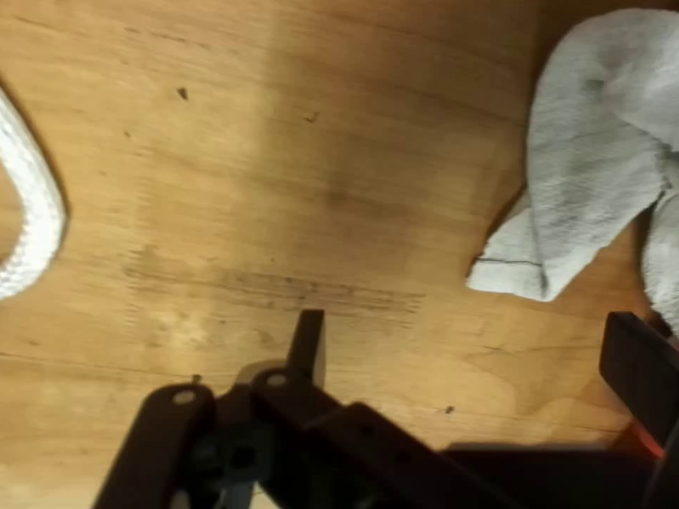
Distance between the worktop at <352, 183> and the crumpled white cloth at <621, 149> please
(Unit: millimetres)
106 mm
Distance between the surface at <254, 29> and the surface at <152, 445> please
(Unit: millimetres)
147 mm
Distance between the surface at <64, 433> and the surface at <268, 242> please
(Unit: millimetres)
160 mm
Distance between the surface at <225, 320> and the surface at <81, 178> please
(Unit: millimetres)
87 mm
Estimate the camera's range to the worktop at <352, 183>. (Unit: millimetres)
218 mm
Guess how far the crumpled white cloth at <621, 149> is from the lens. (Unit: millimetres)
193 mm
